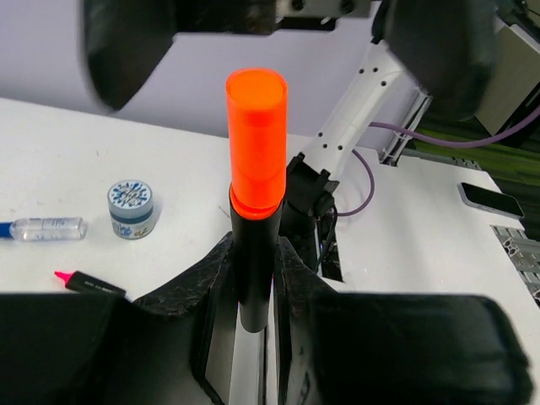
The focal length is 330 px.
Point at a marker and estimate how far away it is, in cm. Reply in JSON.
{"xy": [256, 90], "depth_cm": 7.6}
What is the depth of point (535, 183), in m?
2.413
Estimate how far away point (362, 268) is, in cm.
57.9
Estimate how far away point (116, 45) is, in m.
0.076
